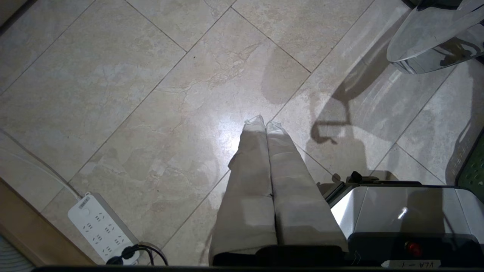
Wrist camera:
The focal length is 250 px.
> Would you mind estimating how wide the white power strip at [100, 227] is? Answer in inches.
Approx. 4.2 in.
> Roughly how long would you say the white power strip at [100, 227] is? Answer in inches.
Approx. 7.6 in.
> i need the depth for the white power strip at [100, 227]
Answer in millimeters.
Approx. 699 mm.
